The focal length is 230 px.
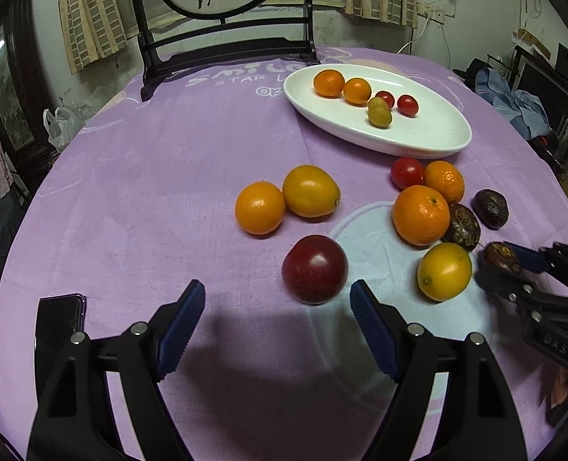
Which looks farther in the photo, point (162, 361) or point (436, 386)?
point (436, 386)

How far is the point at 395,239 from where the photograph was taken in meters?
0.161

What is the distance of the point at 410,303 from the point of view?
13.3 cm

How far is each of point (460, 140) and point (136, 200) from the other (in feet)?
1.176

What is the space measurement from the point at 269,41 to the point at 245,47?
0.051 m

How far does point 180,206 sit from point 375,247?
15.7 centimetres

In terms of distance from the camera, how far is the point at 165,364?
0.206ft

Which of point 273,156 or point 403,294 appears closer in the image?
point 403,294

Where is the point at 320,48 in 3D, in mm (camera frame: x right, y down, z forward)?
(95, -451, 445)

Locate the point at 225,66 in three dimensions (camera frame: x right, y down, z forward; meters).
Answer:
(-0.117, -0.334, 0.380)

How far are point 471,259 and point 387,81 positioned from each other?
315 mm

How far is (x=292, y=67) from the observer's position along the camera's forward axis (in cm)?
36.3

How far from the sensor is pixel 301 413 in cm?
9.9

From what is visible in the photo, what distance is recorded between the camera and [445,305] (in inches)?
5.07

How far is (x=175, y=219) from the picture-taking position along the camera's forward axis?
0.173 meters

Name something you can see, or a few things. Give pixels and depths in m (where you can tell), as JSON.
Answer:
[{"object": "round painted screen", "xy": [227, 51], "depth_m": 0.361}, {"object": "dark red plum", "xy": [314, 269], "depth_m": 0.118}, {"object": "black phone", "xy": [58, 320]}]

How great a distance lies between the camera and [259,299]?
13.9 centimetres

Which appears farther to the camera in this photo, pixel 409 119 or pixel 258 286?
pixel 409 119
